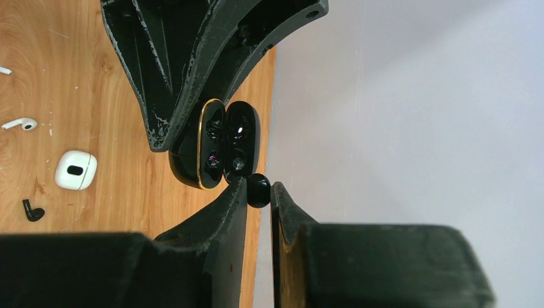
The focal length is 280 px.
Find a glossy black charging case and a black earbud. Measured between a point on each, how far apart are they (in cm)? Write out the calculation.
Glossy black charging case: at (214, 151), depth: about 15.6 cm
Black earbud: at (34, 214), depth: about 35.5 cm
Difference across the image: about 28.6 cm
Depth difference = 35.5 - 15.6 = 19.9 cm
Straight-line distance = sqrt(difference across the image^2 + depth difference^2) = sqrt(28.6^2 + 19.9^2) = 34.8 cm
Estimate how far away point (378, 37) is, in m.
0.607
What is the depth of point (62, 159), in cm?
36.8
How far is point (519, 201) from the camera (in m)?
0.466
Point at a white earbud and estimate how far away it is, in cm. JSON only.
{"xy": [27, 123], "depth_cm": 34.0}
